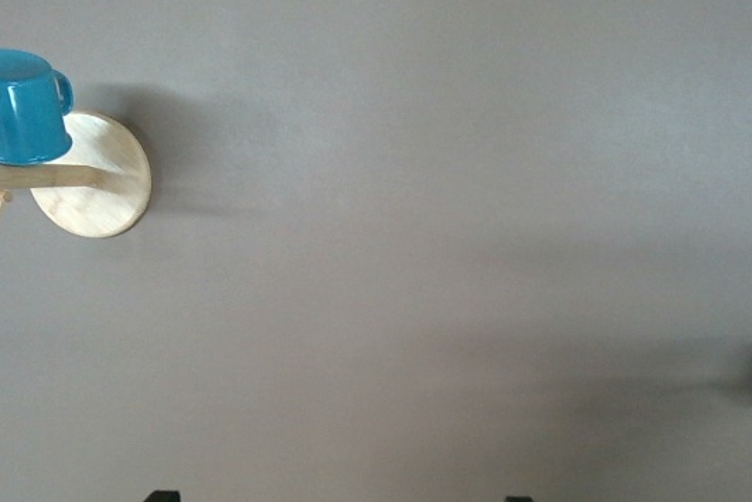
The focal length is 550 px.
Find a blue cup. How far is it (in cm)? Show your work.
Location: (20, 98)
Opposite edges: (17, 50), (17, 164)
Span in the image = 164 - 50 = 114 px
Actual span ~ 9.2 cm
Depth = focal length * actual span / span in the image = 550 * 9.2 / 114 = 44.4 cm
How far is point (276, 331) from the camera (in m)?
0.629
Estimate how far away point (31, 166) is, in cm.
47.6
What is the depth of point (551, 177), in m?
0.578
